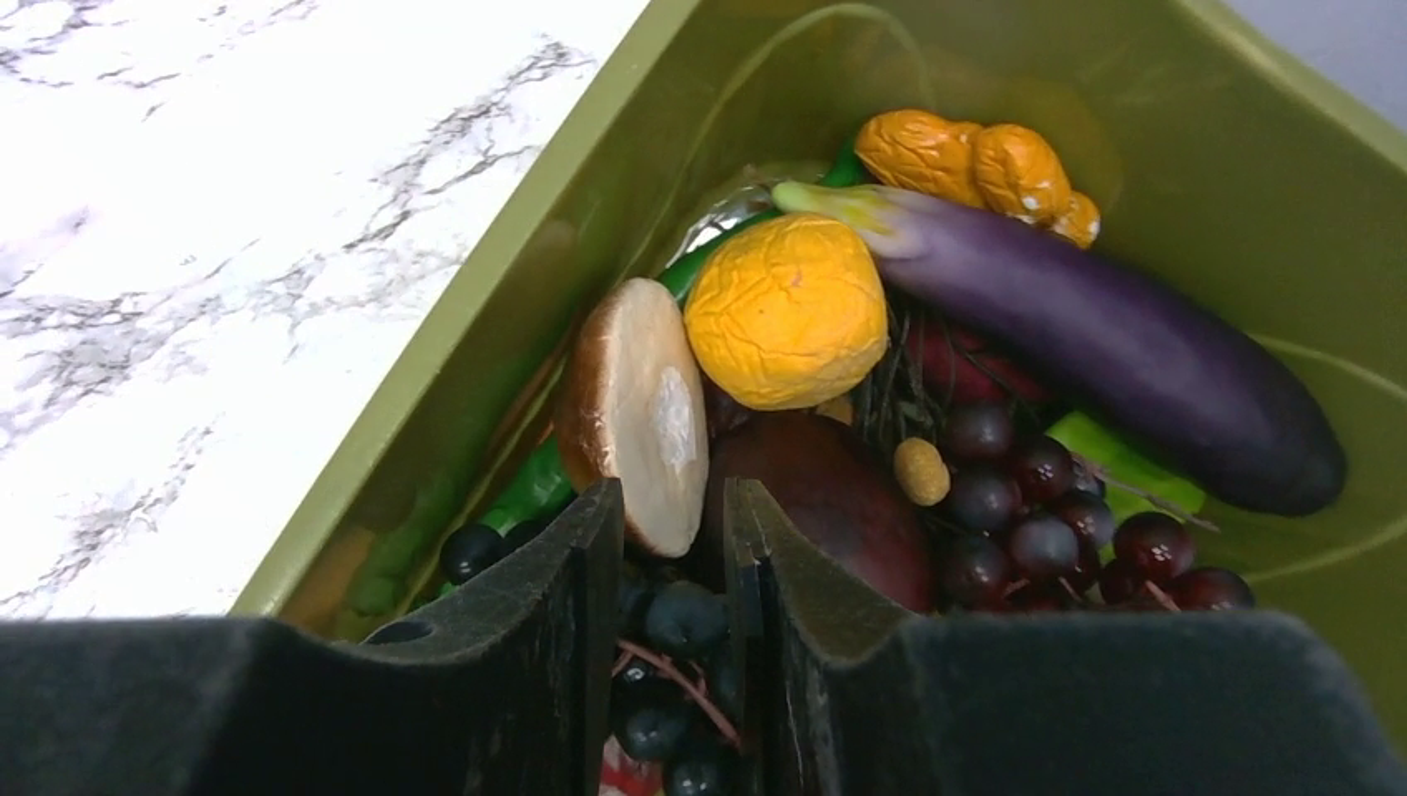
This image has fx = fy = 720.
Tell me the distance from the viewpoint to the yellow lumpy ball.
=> 7.9 inches
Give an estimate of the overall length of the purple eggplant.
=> 6.8 inches
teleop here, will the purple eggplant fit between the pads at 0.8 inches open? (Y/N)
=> N
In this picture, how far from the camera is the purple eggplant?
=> 8.5 inches
